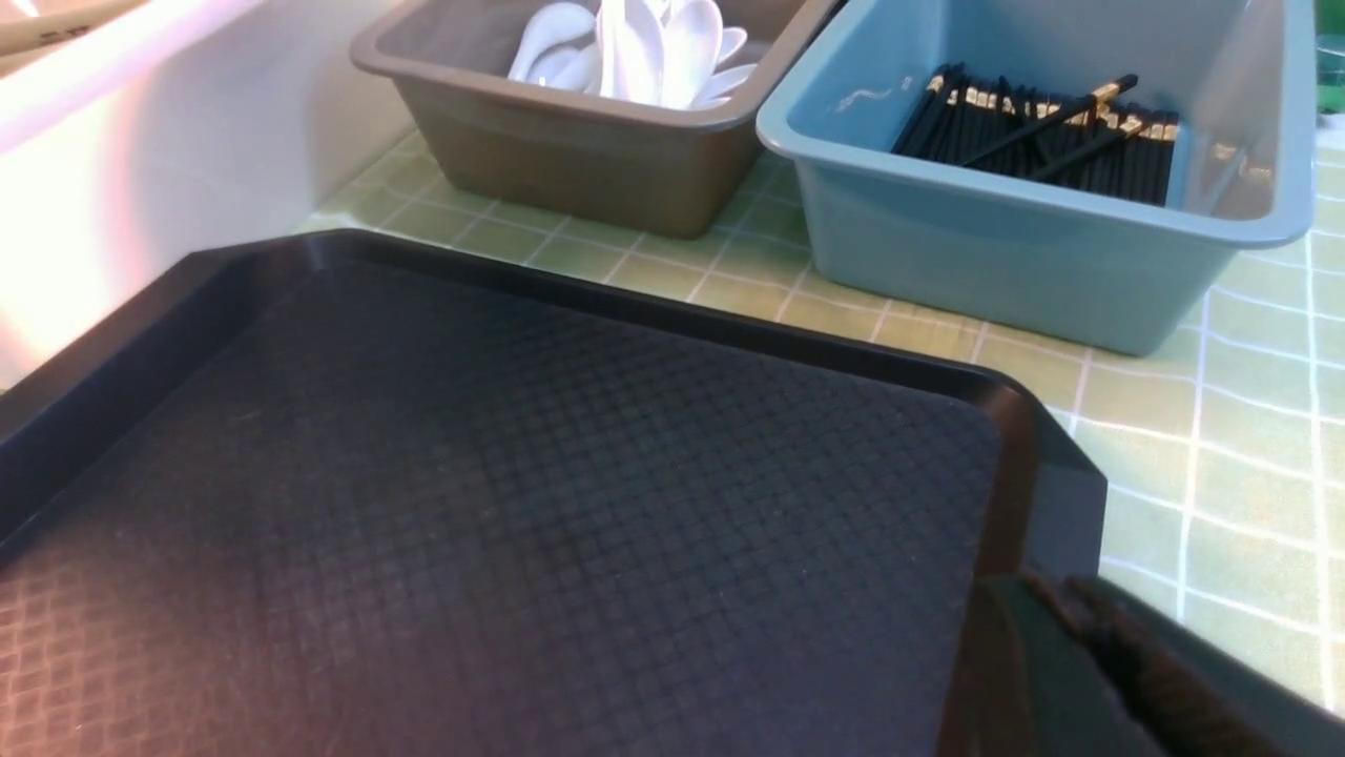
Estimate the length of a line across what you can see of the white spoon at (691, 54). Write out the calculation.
Actual span ≈ 3.2 cm
Edges: (665, 54), (717, 55)
Apparent span = sqrt((717 - 665)^2 + (55 - 54)^2) = 52 px
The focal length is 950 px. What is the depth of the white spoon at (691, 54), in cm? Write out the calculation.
Depth = focal length * actual span / apparent span = 950 * 3.2 / 52 = 58.5 cm
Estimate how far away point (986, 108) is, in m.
0.59
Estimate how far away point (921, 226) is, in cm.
41.5
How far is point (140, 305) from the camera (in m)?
0.45
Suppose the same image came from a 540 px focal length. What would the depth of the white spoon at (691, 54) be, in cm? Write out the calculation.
Depth = focal length * actual span / apparent span = 540 * 3.2 / 52 = 33.2 cm
